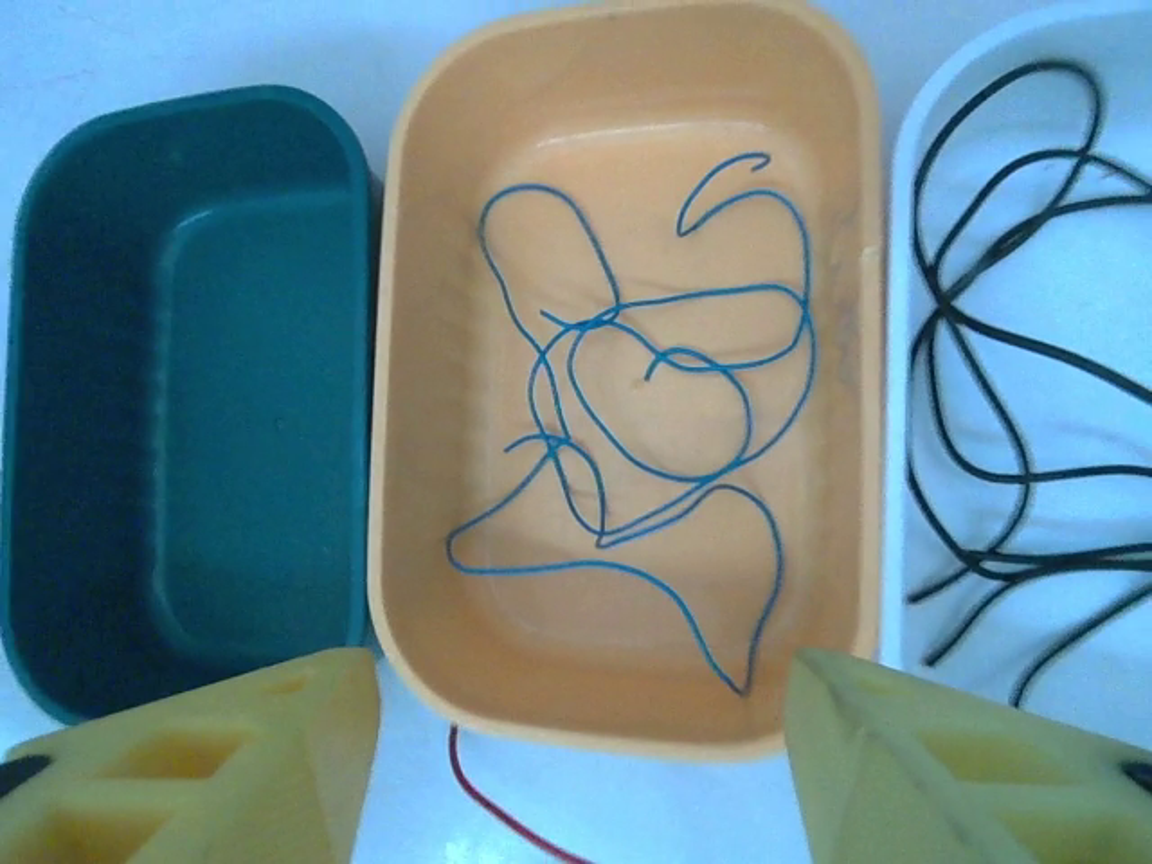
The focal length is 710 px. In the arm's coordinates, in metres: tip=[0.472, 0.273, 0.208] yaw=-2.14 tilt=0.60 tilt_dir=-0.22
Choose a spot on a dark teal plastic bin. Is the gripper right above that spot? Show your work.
Dark teal plastic bin: at (189, 337)
Spot straight below the gripper: (690, 564)
Gap right in the picture ≈ -0.240 m
Gap up in the picture ≈ 0.102 m
Picture right, in the arm's axes = (cos(yaw), sin(yaw)) = (cos(-2.14), sin(-2.14)) = (-0.539, -0.842)
Picture up, in the arm's axes = (-sin(yaw), cos(yaw)) = (0.842, -0.539)
Move = gap right · picture right + gap up · picture up = -0.240 · (-0.539, -0.842) + 0.102 · (0.842, -0.539) = (0.215, 0.147) m
Goal = tip + move = (0.472, 0.273) + (0.215, 0.147) = (0.687, 0.420) m
Length of the move = √(0.215² + 0.147²) = 0.260 m
Lined up (within 0.02 m)? 0.260 ≥ 0.02, so no
